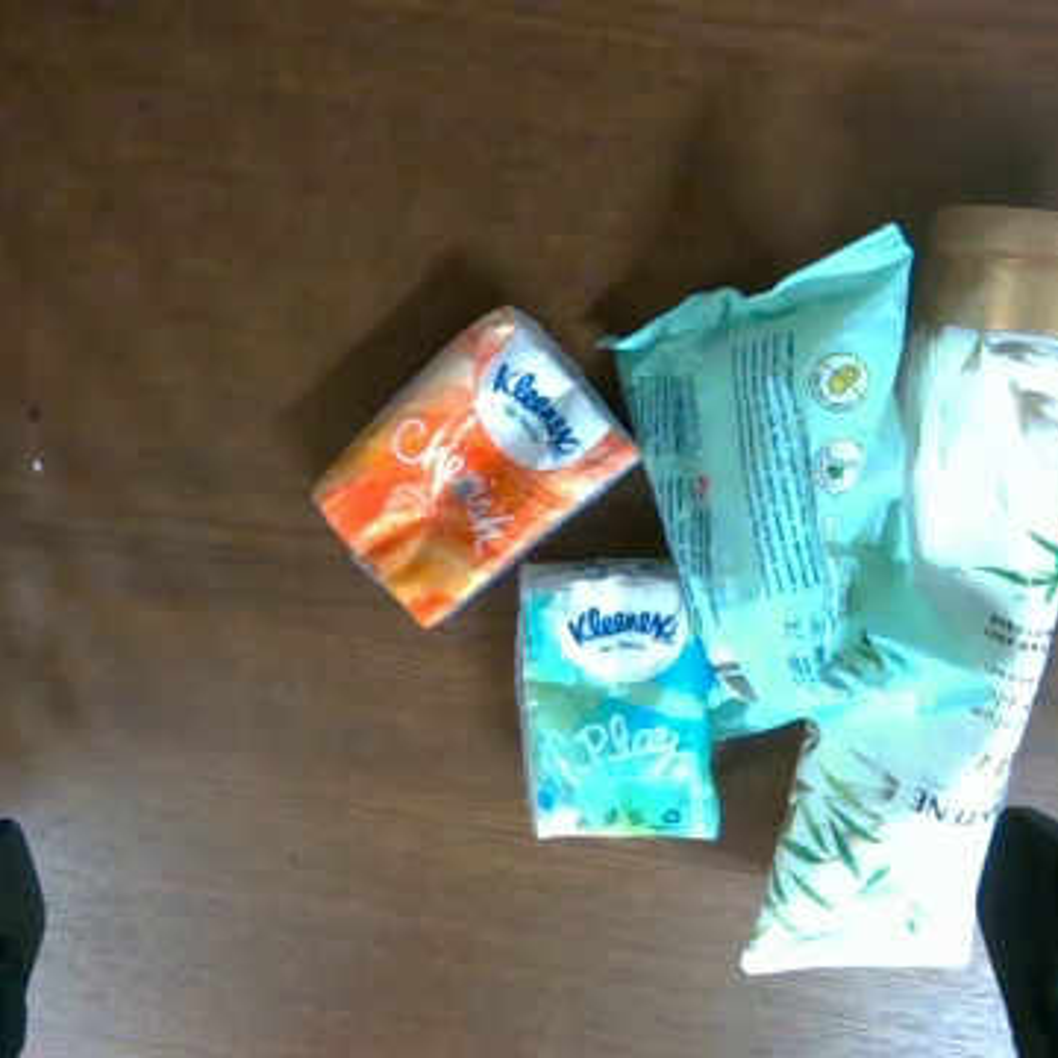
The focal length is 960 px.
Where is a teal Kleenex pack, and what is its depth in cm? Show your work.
Position in the image: (621, 706)
Endpoints: (605, 559), (624, 835)
Size in pixels = sqrt((624 - 605)^2 + (835 - 559)^2) = 277 px
Real size ≈ 7.6 cm
Distance from the camera = focal length * real size / size in pixels = 960 * 7.6 / 277 = 26.3 cm
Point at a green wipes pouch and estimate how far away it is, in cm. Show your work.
Position in the image: (780, 468)
Endpoints: (662, 522), (903, 457)
Size in pixels = sqrt((903 - 662)^2 + (522 - 457)^2) = 250 px
Real size ≈ 5.9 cm
Distance from the camera = focal length * real size / size in pixels = 960 * 5.9 / 250 = 22.7 cm
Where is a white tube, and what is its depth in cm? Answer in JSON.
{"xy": [956, 648], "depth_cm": 22.7}
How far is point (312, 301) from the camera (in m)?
0.271
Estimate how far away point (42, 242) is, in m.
0.274
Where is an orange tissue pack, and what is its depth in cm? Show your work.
Position in the image: (477, 468)
Endpoints: (355, 558), (579, 373)
Size in pixels = sqrt((579 - 355)^2 + (558 - 373)^2) = 291 px
Real size ≈ 7.8 cm
Distance from the camera = focal length * real size / size in pixels = 960 * 7.8 / 291 = 25.7 cm
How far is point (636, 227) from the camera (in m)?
0.261
